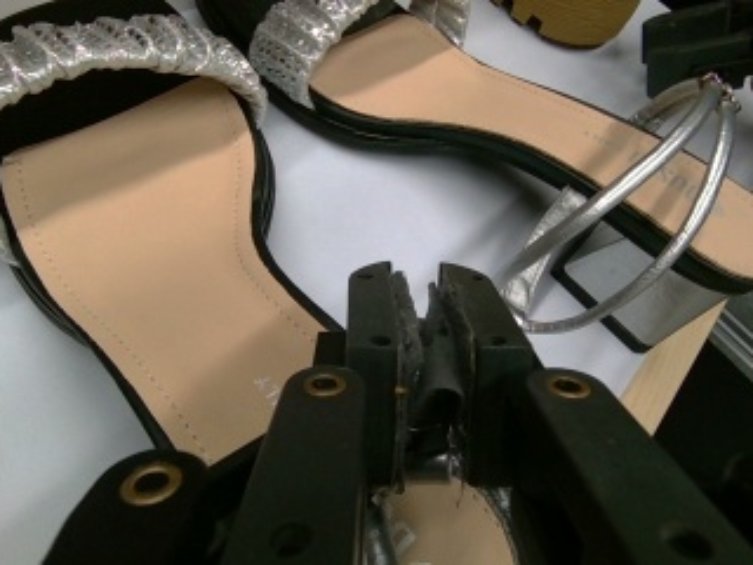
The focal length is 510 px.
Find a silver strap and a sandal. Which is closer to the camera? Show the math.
Silver strap: at (50, 52), depth ≈ 13.1 cm
Sandal: at (114, 194), depth ≈ 15.5 cm
Compare the depths: 13.1 < 15.5
Closer to the camera: silver strap
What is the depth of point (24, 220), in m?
0.143
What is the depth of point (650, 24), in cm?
27.0
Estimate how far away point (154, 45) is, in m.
0.144
